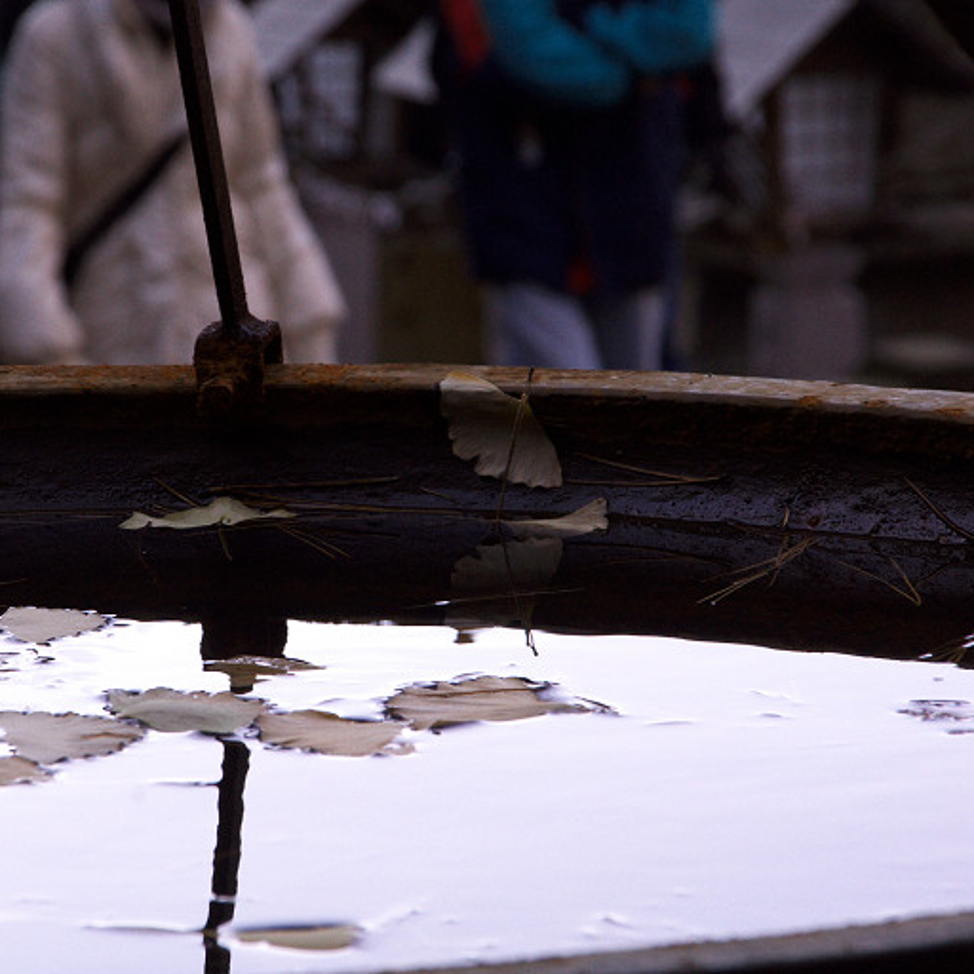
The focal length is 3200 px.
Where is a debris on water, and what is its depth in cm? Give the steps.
Position in the image: (480, 702)
Endpoints: (385, 706), (605, 708)
Size in pixels = sqrt((605 - 385)^2 + (708 - 706)^2) = 220 px
Actual size ≈ 7.5 cm
Distance = focal length * actual size / size in pixels = 3200 * 7.5 / 220 = 109.1 cm
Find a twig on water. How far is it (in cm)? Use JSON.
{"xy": [952, 522], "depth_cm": 125.0}
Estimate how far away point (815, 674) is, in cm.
112.1
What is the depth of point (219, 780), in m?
1.02
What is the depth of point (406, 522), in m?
1.29
